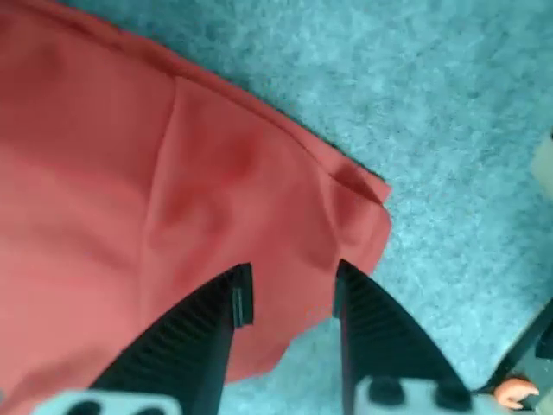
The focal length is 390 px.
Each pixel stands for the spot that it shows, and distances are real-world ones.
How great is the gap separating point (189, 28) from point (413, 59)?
7.0cm

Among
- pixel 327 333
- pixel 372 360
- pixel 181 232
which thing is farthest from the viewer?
pixel 327 333

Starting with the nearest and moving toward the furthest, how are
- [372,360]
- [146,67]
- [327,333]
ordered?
[372,360] → [146,67] → [327,333]

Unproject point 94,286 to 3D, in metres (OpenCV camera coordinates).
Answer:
(-0.074, 0.032, 0.160)

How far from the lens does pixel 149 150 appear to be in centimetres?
13.2

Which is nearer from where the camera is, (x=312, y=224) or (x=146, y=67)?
(x=146, y=67)

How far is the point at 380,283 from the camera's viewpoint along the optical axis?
17.2 centimetres

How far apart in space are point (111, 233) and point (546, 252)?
18.2 centimetres

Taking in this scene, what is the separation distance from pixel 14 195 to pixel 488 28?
16.5 centimetres

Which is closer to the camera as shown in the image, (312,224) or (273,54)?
(273,54)

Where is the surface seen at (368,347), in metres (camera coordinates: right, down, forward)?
(0.021, 0.032, 0.090)

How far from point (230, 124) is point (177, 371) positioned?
77mm

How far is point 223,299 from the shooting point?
11.3 cm

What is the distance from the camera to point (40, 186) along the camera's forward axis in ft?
0.444

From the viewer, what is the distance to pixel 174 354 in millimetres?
91

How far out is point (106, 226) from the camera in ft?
0.478

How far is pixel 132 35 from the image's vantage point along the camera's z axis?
114 millimetres

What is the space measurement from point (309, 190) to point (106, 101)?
0.243ft

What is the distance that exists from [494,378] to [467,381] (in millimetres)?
14

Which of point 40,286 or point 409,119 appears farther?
point 40,286

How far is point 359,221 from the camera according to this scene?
0.503 feet

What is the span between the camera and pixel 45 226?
144mm

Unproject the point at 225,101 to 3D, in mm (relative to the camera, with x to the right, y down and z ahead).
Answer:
(-16, -34, 126)
